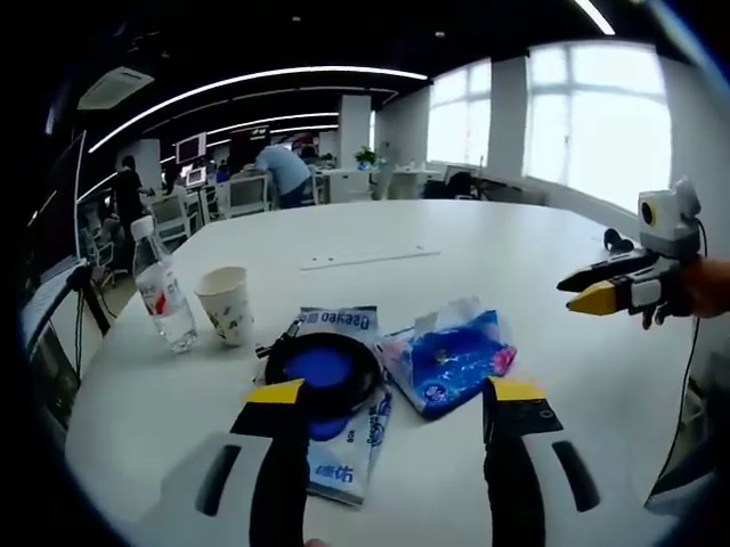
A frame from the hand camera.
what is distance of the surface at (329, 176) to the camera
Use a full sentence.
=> The distance from the camera to the surface at (329, 176) is 9.2 ft.
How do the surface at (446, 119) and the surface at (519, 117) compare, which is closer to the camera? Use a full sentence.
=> Between the surface at (446, 119) and the surface at (519, 117), the one that comes first in depth is the surface at (519, 117).
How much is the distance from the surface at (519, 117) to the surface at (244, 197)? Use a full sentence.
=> The distance of the surface at (519, 117) from the surface at (244, 197) is about 10.4 ft.
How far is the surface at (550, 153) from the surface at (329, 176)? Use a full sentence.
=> In the real scene, the surface at (550, 153) and the surface at (329, 176) are separated by 8.7 ft, point to point.
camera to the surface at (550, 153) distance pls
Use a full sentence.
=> Looking through the camera, the surface at (550, 153) is about 6.2 ft away.
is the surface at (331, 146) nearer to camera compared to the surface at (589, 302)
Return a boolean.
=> false
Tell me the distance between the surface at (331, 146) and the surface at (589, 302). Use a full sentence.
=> Measured in 3D, the distance from the surface at (331, 146) to the surface at (589, 302) is 20.6 ft.
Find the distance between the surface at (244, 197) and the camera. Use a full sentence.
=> The distance between the lens and the surface at (244, 197) is 6.6 ft.
